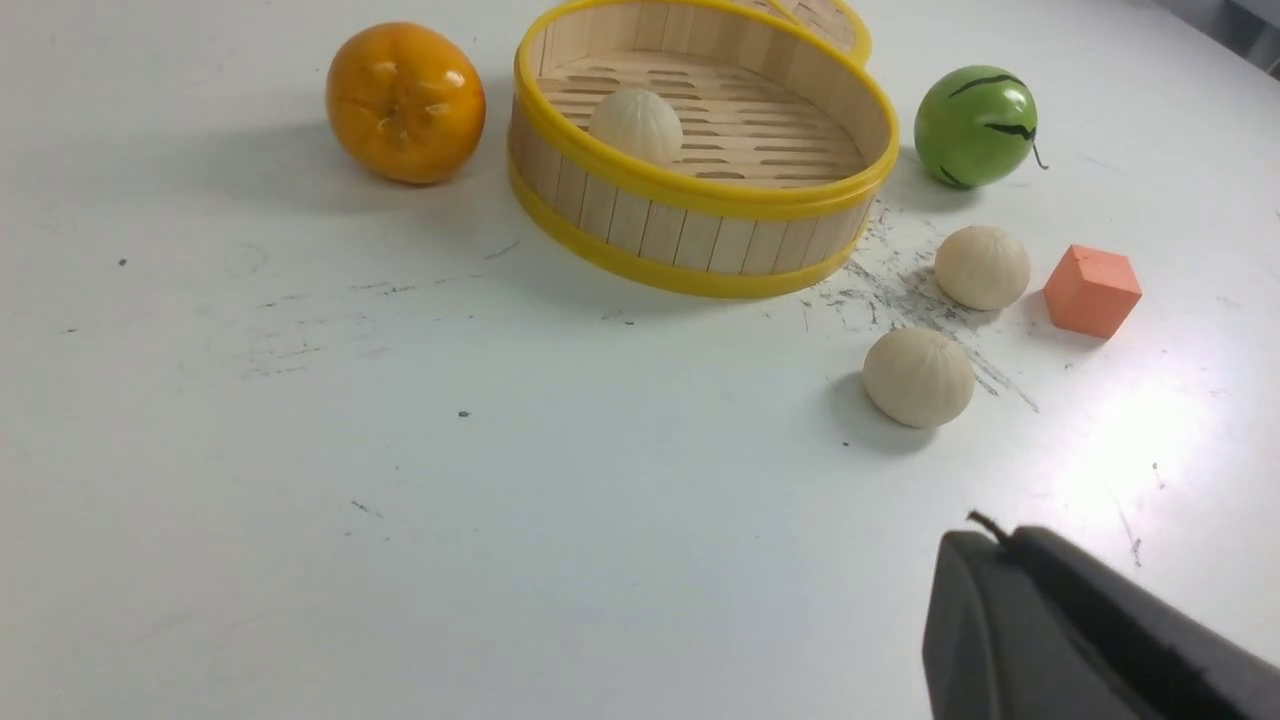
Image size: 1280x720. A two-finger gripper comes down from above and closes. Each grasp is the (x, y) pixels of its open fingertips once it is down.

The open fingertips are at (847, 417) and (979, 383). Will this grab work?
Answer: Yes

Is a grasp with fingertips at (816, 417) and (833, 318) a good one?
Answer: No

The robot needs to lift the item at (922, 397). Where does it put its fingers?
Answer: [[845, 380], [977, 417]]

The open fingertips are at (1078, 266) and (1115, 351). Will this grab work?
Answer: Yes

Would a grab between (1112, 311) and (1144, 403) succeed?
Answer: No

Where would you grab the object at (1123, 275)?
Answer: [[1037, 273], [1127, 335]]

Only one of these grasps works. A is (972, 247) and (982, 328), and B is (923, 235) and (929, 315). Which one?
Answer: A

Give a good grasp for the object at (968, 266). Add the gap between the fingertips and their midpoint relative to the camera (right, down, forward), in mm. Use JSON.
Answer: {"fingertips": [[910, 269], [1036, 294]], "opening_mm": 76, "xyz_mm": [189, -52, 522]}

